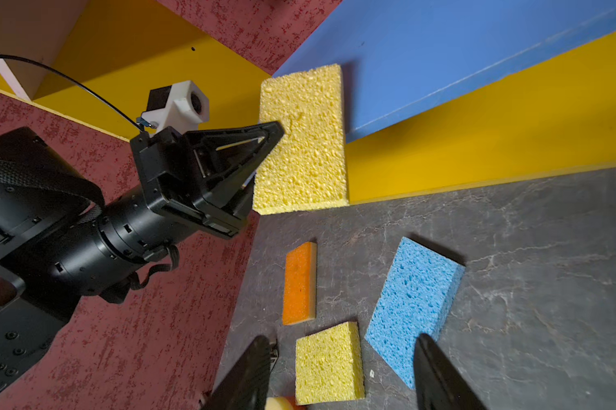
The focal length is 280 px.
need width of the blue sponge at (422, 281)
~0.076 m
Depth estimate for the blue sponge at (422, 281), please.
~0.286 m
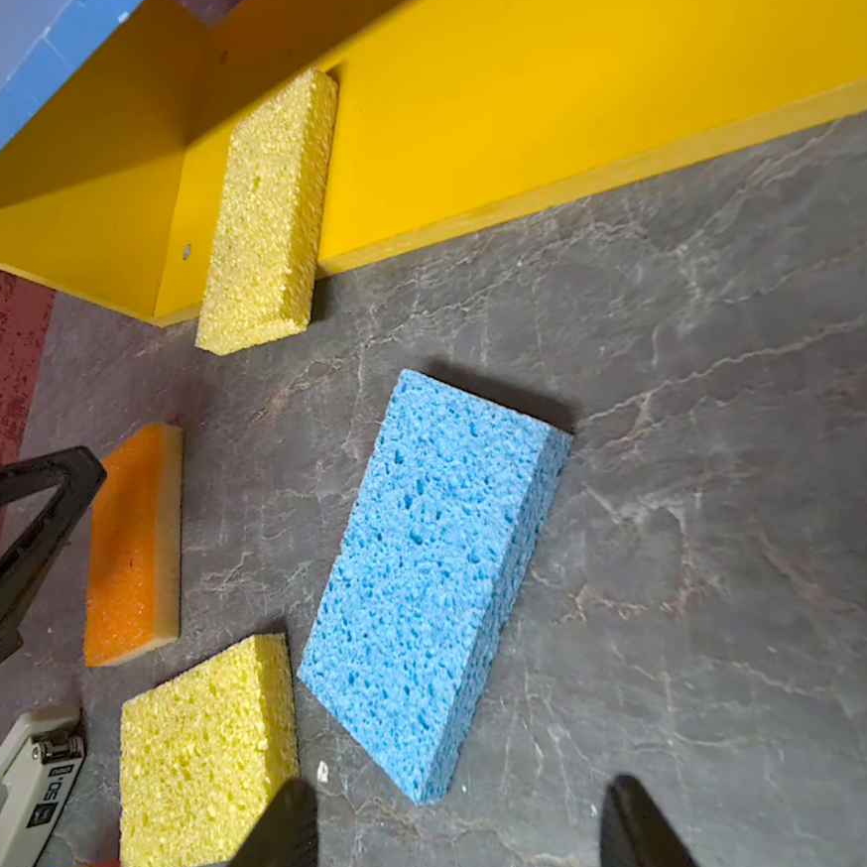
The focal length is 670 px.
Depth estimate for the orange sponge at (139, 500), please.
~0.371 m
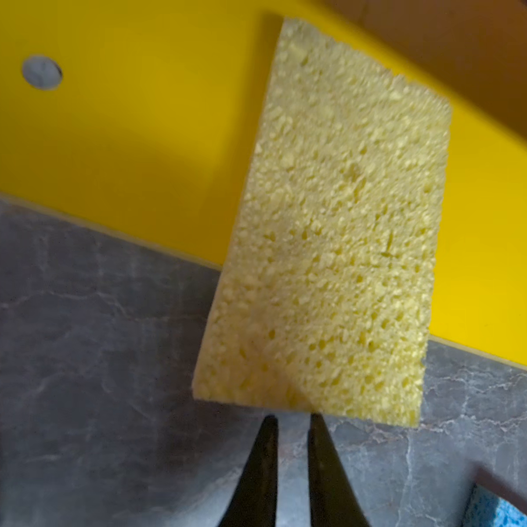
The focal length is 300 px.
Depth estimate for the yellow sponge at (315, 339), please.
~0.092 m
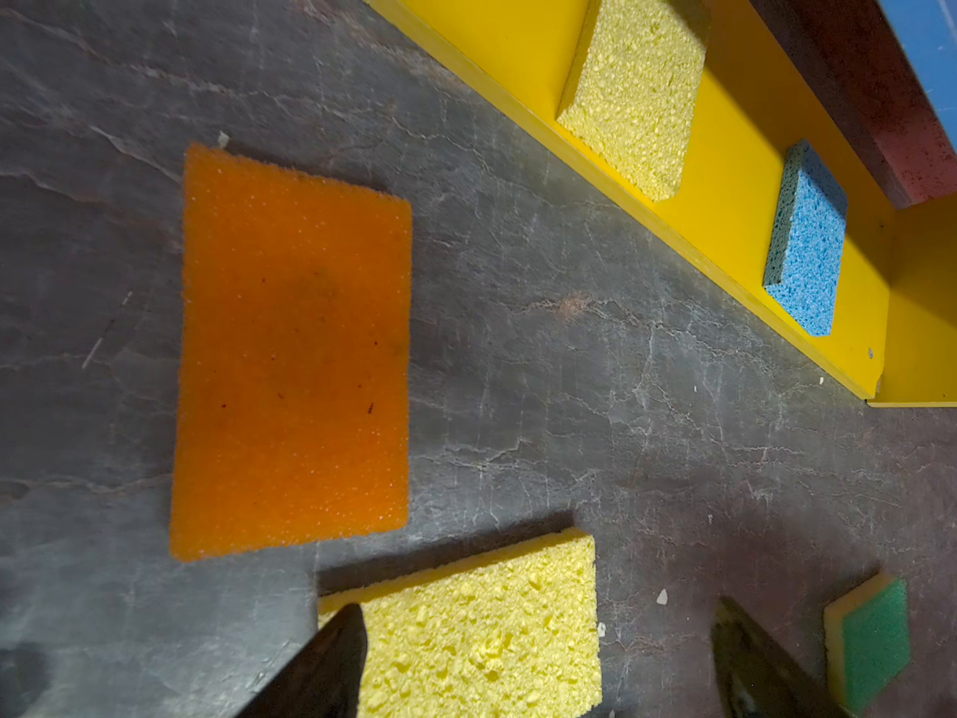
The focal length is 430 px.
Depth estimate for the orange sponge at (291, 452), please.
~0.138 m
